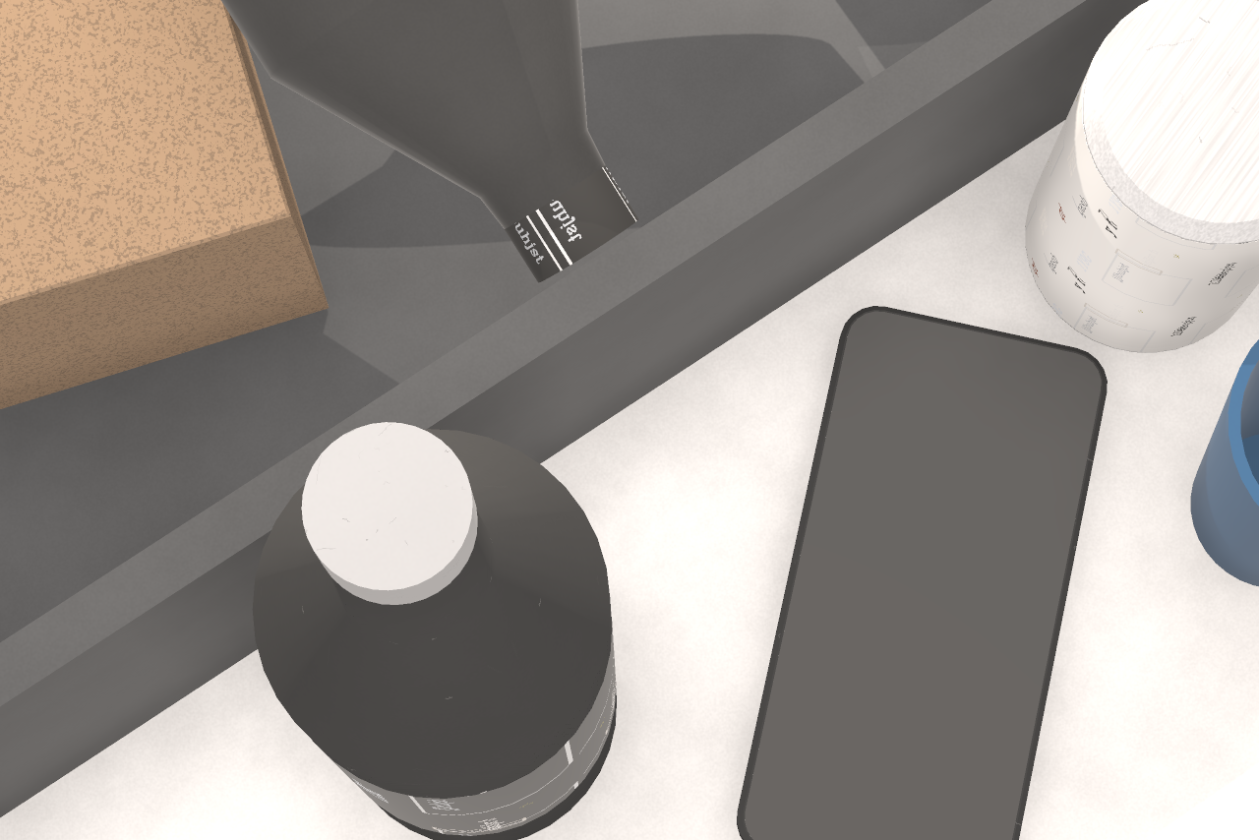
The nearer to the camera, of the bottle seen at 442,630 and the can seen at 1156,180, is the bottle.
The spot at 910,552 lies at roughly 826 millimetres from the camera.
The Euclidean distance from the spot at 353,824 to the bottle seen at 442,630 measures 251 millimetres.
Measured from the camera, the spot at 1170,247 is 740 millimetres away.
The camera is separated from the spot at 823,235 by 799 millimetres.
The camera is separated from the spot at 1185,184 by 729 millimetres.
